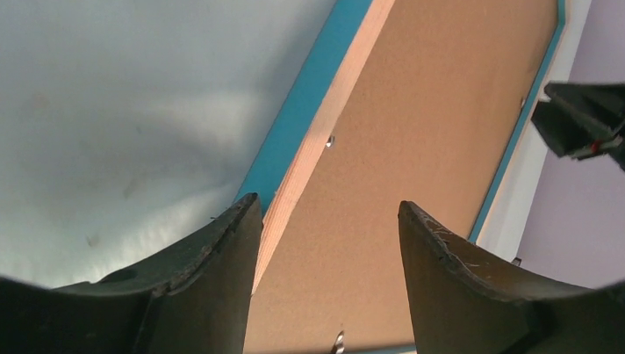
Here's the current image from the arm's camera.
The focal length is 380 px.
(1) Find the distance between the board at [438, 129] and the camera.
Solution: Approximately 28.8 cm.
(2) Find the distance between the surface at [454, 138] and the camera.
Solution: Approximately 31.7 cm.
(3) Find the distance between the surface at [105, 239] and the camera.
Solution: Approximately 12.9 cm.
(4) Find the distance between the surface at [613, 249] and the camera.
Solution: Approximately 67.0 cm.
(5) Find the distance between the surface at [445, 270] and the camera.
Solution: Approximately 8.2 cm.
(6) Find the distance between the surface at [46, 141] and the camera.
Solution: Approximately 10.8 cm.
